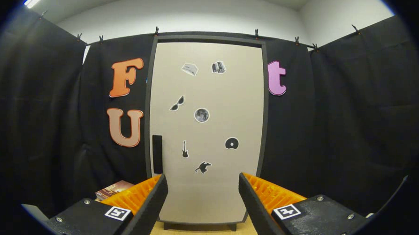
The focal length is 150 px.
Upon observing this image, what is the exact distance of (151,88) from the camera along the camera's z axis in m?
0.431

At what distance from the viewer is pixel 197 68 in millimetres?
434

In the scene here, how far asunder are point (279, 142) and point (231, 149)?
0.660m

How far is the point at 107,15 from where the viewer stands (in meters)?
1.182

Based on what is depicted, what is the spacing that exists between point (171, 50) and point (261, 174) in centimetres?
99.1

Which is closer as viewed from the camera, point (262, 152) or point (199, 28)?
point (262, 152)

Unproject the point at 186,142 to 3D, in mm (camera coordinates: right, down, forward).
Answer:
(-68, 83, 441)

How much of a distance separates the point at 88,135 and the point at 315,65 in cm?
185.3

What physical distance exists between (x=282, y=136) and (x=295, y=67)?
0.595 metres

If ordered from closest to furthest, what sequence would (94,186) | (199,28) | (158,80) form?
(158,80) < (94,186) < (199,28)

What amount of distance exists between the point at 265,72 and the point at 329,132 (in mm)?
822

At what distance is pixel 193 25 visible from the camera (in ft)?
3.905

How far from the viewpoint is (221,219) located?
0.465 m

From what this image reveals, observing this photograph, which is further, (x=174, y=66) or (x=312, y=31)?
(x=312, y=31)

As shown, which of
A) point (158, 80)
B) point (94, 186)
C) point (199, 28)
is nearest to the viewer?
point (158, 80)

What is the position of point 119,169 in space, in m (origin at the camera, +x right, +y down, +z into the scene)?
(-0.660, 0.442, 0.932)

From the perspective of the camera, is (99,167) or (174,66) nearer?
(174,66)

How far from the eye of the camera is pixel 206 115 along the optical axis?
0.440 m

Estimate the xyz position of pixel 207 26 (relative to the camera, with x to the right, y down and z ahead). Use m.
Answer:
(-0.015, -0.975, 1.198)

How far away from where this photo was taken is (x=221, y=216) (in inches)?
18.25

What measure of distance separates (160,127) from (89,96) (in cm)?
91.7

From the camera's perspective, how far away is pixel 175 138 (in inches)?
17.28

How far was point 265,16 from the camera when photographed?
4.119ft
